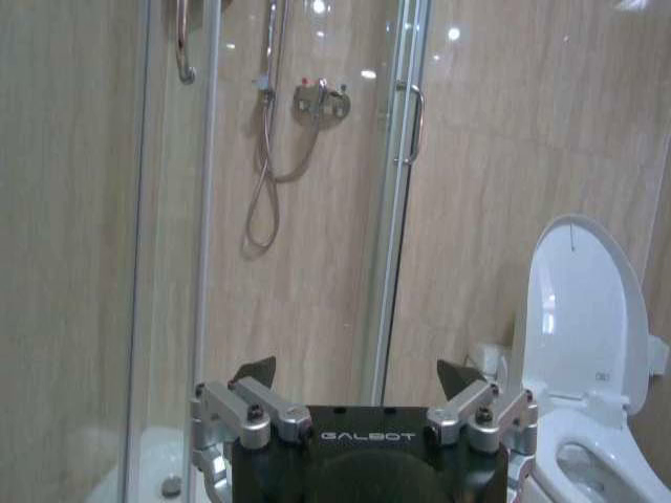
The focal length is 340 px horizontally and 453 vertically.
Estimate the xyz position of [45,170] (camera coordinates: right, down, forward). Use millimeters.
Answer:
(-650, -135, 742)

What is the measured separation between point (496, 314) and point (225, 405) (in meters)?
1.400

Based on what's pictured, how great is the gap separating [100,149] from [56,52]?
0.204 m

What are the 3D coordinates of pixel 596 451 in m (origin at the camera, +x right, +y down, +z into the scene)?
(0.759, 0.447, 1.026)

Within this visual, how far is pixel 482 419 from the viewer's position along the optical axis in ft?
0.481

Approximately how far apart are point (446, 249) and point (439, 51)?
0.564 m

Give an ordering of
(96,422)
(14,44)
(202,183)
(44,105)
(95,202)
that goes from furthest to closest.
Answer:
(96,422), (95,202), (44,105), (14,44), (202,183)

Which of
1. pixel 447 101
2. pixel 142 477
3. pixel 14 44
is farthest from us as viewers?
pixel 447 101

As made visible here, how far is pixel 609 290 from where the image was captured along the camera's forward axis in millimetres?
1122

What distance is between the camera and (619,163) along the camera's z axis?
53.80 inches

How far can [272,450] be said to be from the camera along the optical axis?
144 mm

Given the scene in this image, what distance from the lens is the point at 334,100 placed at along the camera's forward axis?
1238 mm

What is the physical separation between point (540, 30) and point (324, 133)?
87.3cm

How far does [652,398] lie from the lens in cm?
130.1

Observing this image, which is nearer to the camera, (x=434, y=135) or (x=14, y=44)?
(x=14, y=44)

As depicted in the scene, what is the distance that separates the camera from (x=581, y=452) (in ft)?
3.423

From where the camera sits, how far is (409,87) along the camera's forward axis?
899 millimetres

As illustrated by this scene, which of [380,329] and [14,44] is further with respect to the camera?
[380,329]

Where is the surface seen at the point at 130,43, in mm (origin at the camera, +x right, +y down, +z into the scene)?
(-620, -459, 992)

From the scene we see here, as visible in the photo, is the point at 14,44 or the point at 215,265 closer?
the point at 14,44

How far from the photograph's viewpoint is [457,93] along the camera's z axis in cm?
130.8

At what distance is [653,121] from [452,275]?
0.914 meters

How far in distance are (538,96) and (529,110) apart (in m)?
0.049
